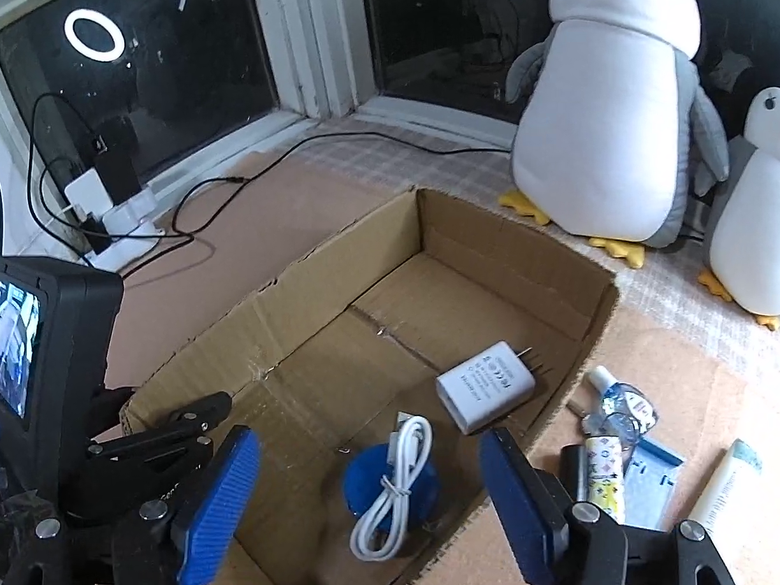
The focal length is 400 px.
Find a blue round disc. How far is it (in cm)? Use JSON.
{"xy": [361, 483], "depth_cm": 19.2}
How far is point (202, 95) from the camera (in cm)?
45.3
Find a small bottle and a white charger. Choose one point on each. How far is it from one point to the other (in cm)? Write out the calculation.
Small bottle: at (619, 397), depth ≈ 20.6 cm
White charger: at (486, 387), depth ≈ 20.9 cm
Offset in the image plane ≈ 9.1 cm
Depth offset = 20.9 - 20.6 = 0.3 cm
Straight-line distance = √(offset in the image plane² + depth offset²) = √(9.1² + 0.3²) = 9.1 cm
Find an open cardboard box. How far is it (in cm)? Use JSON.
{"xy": [494, 231], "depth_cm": 25.6}
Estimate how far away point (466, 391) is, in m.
0.21
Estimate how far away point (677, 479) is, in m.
0.18
